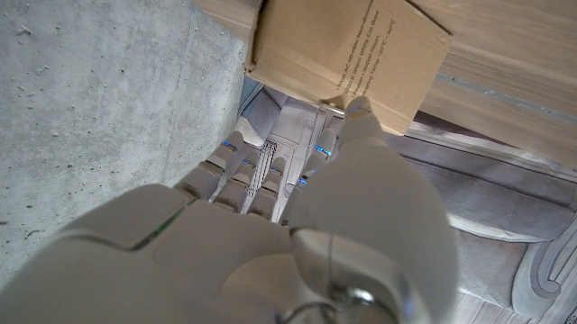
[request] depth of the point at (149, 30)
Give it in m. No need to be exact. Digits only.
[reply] 0.33
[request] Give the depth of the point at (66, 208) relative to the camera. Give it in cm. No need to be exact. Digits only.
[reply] 33
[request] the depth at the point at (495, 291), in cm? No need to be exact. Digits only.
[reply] 50
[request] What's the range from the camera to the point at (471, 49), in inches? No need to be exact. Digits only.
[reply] 7
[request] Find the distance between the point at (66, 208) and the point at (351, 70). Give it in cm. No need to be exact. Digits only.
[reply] 47
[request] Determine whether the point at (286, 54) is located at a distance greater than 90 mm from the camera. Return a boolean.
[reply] true
